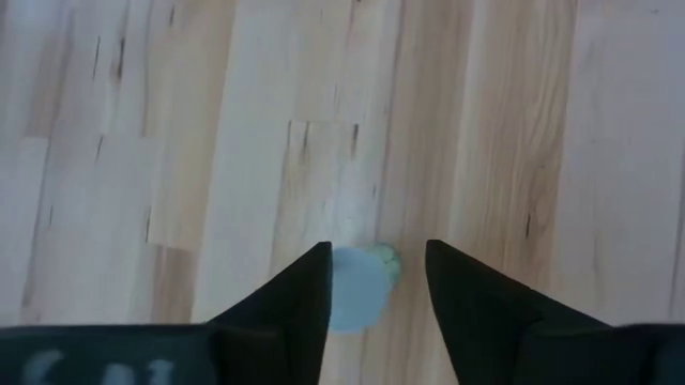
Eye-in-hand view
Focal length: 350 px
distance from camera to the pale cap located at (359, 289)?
10.7cm.
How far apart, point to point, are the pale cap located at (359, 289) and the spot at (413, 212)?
6.9cm.
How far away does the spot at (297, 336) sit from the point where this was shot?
6.3cm.
